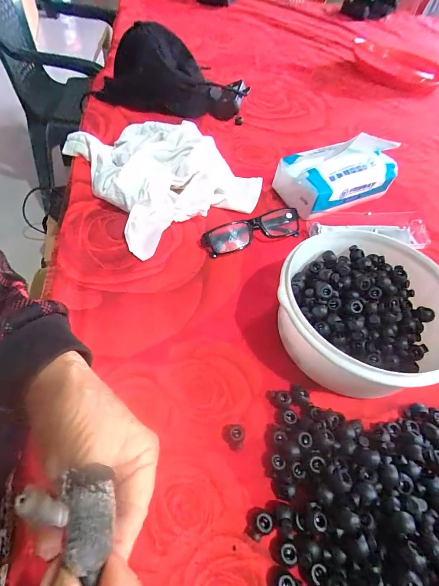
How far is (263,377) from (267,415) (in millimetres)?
35

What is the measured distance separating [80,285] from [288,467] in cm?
26.9

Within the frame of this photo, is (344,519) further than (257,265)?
No

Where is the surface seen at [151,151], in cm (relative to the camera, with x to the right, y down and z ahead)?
(-9.6, -19.9, 44.6)

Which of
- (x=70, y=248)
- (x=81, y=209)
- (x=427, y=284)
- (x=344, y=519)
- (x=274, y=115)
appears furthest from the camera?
(x=274, y=115)

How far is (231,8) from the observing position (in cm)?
108.9

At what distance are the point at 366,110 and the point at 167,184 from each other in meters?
0.55

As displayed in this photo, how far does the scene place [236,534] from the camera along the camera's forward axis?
9.12 inches

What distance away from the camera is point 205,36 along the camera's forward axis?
87.2 cm

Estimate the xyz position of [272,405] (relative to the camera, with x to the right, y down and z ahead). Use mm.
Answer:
(49, 103, 290)

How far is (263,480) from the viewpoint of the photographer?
0.837 ft

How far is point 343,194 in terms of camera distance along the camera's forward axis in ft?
1.43

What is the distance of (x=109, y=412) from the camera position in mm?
210

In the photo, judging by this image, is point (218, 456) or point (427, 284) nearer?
point (218, 456)

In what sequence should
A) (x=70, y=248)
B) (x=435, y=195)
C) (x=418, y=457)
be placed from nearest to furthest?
(x=418, y=457)
(x=70, y=248)
(x=435, y=195)

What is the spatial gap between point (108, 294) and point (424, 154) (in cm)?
64.6

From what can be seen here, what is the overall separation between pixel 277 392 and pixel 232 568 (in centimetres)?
12.9

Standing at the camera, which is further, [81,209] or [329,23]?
[329,23]

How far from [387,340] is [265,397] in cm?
13.4

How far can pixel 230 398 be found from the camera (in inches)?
11.50

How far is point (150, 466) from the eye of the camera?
0.684 feet

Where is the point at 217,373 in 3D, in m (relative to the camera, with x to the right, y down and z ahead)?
(-0.002, 0.077, 0.305)

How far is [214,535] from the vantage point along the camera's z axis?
0.23 meters
